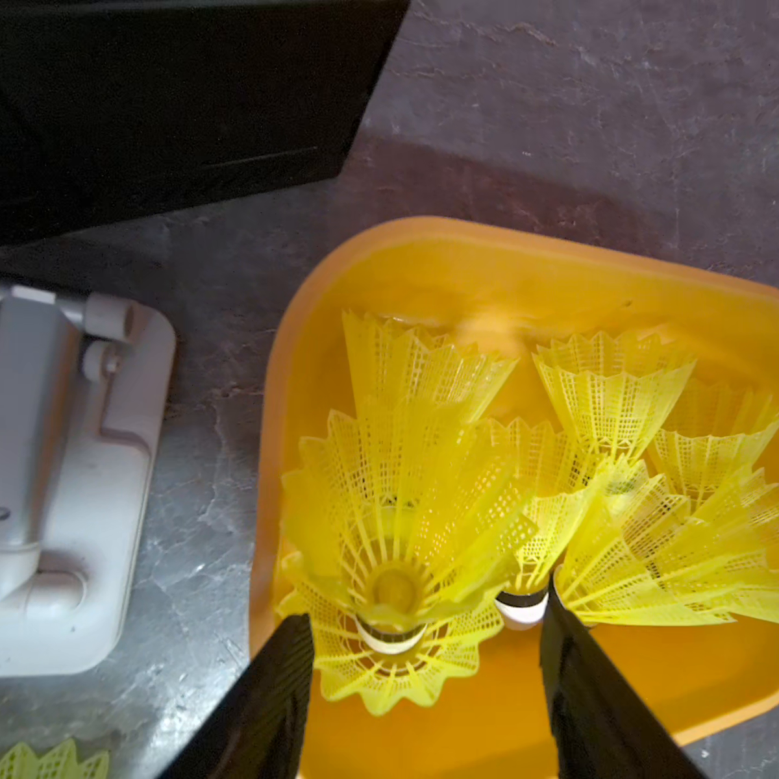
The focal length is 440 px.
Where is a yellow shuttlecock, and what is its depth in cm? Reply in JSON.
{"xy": [613, 382], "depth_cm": 16.8}
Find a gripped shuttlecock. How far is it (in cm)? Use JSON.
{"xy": [370, 674], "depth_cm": 11.1}
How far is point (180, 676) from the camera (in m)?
0.156
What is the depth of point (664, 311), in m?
0.193
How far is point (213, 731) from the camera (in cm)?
6.3
